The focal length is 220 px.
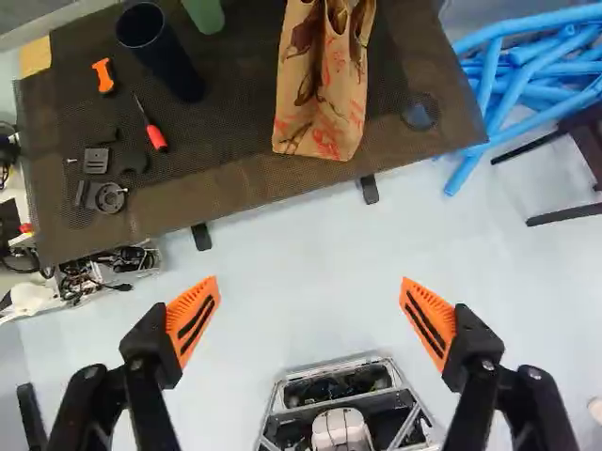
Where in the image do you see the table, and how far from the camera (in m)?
(235, 193), 0.517 m

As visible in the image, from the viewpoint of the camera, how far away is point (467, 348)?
11.0 cm

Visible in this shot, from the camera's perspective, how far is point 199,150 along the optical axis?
522 millimetres

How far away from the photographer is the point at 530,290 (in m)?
1.108

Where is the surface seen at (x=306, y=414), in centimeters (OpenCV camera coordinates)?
(-1.3, 66.0, 81.7)

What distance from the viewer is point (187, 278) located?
3.790 feet

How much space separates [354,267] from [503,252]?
76.1cm

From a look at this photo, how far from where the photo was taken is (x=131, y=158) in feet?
1.682

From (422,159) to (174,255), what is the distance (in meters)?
1.195

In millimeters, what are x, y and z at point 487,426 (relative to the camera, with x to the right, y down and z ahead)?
(66, 71, 81)

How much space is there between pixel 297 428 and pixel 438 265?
94.1 centimetres

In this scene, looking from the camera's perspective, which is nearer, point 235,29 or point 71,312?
point 235,29

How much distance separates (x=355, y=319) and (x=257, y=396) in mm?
619

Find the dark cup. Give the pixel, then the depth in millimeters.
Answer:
(179, 71), 436 millimeters

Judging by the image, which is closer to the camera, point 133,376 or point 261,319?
point 133,376

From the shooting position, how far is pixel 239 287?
1148mm

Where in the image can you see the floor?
[282, 243]

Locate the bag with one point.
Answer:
[324,103]

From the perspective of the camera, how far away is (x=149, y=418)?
0.274ft

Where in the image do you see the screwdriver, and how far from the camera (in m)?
(156, 137), 0.501 m

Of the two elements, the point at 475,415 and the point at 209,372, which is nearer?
the point at 475,415

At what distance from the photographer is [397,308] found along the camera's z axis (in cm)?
111.9
